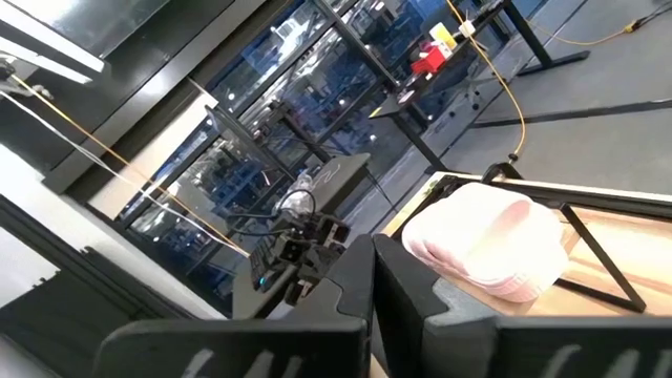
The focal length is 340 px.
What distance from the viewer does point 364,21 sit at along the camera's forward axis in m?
4.066

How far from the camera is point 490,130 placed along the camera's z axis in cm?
319.3

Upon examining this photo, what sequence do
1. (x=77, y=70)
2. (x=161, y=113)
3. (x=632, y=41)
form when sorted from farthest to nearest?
(x=161, y=113) → (x=632, y=41) → (x=77, y=70)

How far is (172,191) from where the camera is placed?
3862mm

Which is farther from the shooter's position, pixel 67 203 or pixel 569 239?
pixel 67 203

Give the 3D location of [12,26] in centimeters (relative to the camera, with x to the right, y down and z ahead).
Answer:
(-165.7, -81.8, 170.0)

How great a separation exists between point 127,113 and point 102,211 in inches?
43.35

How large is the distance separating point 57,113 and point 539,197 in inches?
168.01

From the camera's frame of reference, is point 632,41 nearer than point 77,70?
No

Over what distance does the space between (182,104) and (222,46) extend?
31.21 inches

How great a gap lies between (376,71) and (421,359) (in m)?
4.388

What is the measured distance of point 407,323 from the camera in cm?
6.9

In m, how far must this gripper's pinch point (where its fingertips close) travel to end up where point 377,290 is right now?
0.021

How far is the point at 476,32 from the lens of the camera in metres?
2.748

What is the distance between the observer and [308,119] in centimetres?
417.3

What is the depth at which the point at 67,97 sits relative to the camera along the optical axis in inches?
132.02

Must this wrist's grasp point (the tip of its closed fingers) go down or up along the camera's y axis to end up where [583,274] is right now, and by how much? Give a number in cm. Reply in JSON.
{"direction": "down", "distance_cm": 9.8}

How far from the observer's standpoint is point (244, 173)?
397.3 centimetres

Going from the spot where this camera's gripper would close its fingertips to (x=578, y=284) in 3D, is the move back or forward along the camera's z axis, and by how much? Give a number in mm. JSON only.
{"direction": "forward", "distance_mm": 353}

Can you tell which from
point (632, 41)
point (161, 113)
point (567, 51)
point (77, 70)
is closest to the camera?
point (77, 70)

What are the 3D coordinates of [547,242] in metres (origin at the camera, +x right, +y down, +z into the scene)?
(0.166, 0.042, 0.276)

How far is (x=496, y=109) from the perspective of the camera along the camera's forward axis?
3.453m

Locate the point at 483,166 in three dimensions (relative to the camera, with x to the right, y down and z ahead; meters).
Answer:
(1.161, -0.198, 2.815)

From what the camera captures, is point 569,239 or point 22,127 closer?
point 569,239

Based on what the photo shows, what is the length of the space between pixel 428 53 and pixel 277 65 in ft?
6.415

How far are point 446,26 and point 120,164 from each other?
3553mm

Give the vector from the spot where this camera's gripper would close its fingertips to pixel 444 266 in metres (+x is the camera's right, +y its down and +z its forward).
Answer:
(0.113, 0.074, 0.306)
